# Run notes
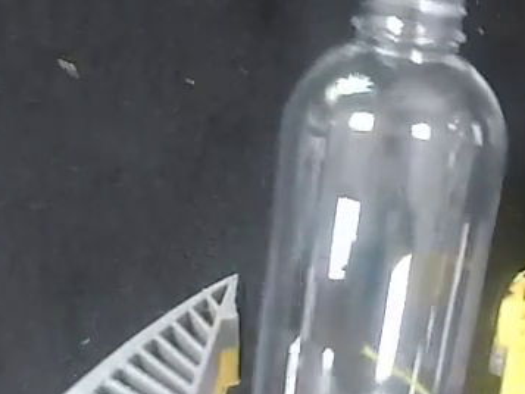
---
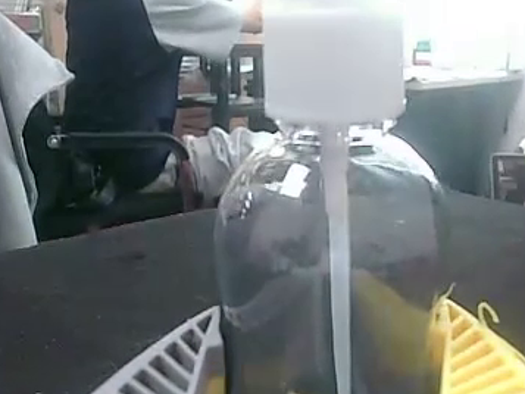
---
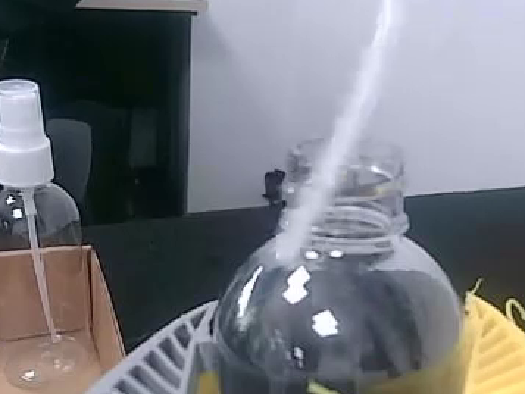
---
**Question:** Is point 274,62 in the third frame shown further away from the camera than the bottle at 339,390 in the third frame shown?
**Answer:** yes

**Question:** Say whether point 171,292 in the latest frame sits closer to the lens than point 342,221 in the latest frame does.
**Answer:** no

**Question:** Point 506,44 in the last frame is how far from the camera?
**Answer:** 38.0 inches

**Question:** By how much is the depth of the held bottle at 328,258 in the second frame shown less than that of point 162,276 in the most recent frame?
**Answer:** 12.9 inches

